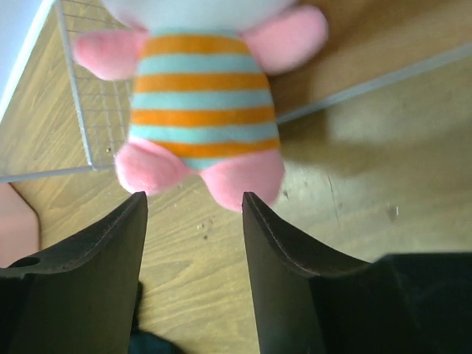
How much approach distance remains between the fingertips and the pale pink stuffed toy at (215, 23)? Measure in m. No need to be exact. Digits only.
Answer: 0.08
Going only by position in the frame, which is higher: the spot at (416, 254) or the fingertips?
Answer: the fingertips
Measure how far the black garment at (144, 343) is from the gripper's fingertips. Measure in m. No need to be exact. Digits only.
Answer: 0.29
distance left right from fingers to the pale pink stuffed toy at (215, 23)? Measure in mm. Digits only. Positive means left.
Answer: -11
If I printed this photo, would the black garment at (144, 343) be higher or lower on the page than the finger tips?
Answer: lower
